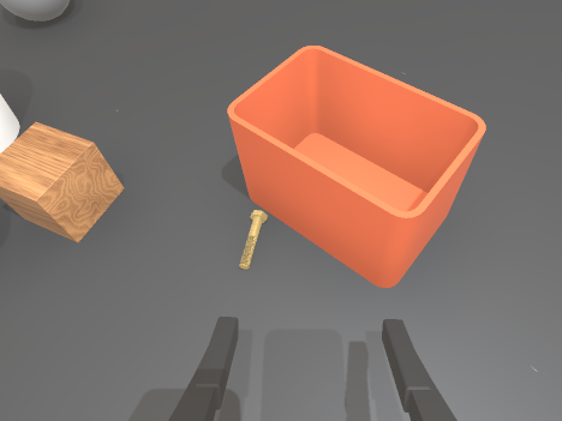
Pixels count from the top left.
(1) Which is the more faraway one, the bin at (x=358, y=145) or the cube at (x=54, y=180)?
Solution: the bin
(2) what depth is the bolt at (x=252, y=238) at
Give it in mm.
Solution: 209 mm
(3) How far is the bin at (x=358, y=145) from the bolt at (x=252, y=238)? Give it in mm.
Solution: 81 mm
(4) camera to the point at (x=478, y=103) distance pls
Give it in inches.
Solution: 10.1 in
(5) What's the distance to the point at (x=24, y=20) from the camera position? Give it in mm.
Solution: 356 mm
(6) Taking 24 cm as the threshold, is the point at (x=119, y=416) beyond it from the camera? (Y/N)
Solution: N
